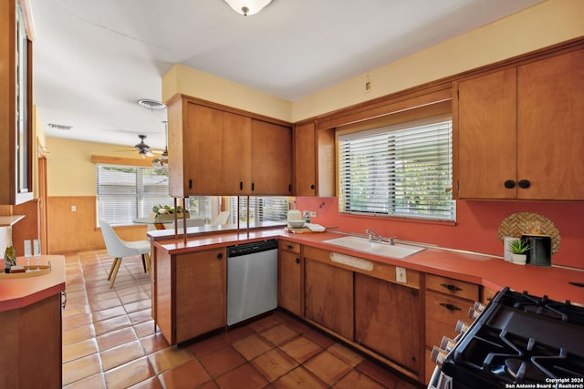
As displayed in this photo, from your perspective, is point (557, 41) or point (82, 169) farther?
point (82, 169)

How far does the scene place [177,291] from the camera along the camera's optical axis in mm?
2135

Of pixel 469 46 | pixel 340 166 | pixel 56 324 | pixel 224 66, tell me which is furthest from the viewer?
pixel 340 166

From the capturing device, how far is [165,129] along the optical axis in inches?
181

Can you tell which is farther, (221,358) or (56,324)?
(221,358)

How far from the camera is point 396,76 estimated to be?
2.23 metres

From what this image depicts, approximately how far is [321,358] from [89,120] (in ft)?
15.7

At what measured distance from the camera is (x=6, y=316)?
4.00 feet

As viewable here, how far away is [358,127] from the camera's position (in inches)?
110

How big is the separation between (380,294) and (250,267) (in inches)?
50.0

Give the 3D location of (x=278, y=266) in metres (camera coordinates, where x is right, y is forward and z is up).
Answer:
(-0.15, 2.78, -0.80)

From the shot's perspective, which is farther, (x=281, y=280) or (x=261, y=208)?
(x=261, y=208)

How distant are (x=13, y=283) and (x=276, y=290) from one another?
2027 mm

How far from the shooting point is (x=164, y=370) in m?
1.92

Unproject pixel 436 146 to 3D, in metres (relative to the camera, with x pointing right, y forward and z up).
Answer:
(1.28, 2.21, 0.43)

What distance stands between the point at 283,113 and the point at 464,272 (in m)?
2.55

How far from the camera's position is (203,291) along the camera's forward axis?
2264 millimetres

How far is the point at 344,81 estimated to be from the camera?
2670 mm

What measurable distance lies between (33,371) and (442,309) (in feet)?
7.61

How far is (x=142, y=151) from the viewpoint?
186 inches

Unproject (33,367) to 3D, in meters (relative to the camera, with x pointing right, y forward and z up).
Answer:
(-1.35, 1.31, -0.91)

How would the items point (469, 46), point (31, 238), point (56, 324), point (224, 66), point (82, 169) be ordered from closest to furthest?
point (56, 324)
point (469, 46)
point (224, 66)
point (31, 238)
point (82, 169)

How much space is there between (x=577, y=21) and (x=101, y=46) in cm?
325
